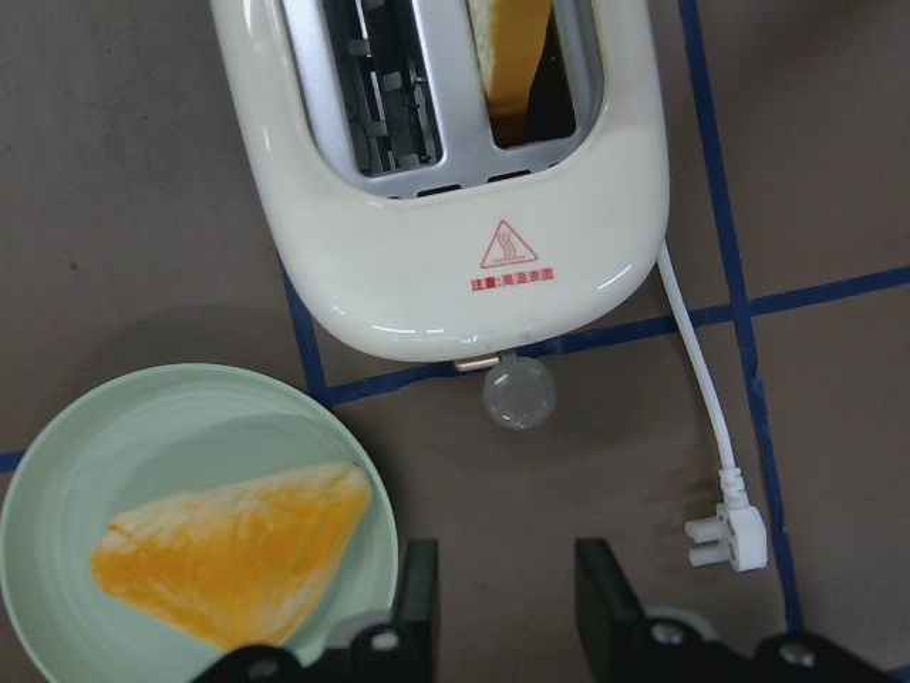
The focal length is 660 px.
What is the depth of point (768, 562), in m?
0.376
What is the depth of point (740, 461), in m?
0.371
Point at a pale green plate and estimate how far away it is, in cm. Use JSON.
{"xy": [162, 430], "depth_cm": 34.4}
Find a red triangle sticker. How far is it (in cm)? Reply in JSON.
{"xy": [506, 249], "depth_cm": 19.9}
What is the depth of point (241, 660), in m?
0.102
